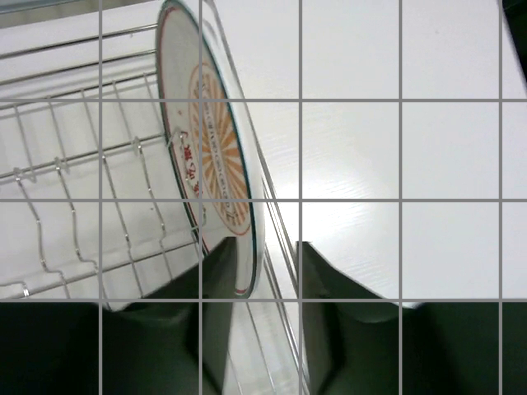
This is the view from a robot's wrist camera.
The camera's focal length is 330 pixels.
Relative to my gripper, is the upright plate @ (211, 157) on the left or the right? left
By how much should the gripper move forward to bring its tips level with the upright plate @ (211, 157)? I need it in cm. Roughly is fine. 11 centimetres
